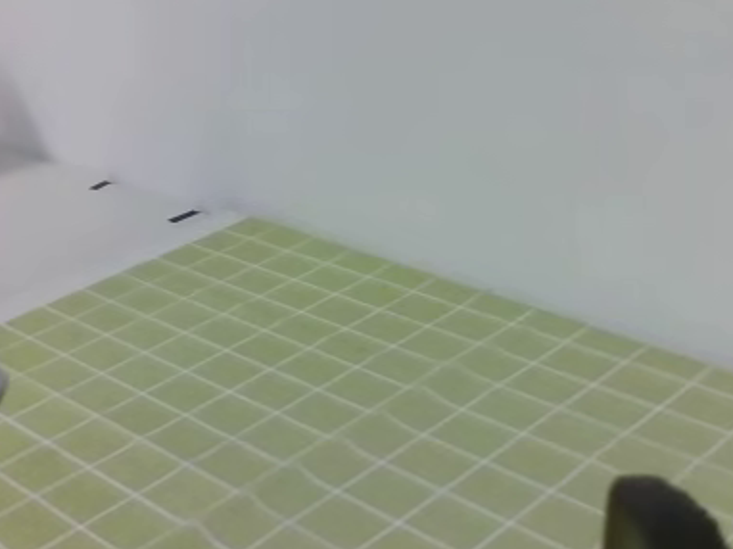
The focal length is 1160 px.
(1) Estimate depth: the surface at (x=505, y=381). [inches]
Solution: Around 30.5 inches
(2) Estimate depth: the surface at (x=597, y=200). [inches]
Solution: Around 31.8 inches
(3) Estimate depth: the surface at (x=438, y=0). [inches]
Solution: Around 33.0 inches
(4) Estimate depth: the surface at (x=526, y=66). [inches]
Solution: Around 31.8 inches
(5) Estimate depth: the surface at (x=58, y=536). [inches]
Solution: Around 24.9 inches
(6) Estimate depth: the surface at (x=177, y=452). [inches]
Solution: Around 27.9 inches
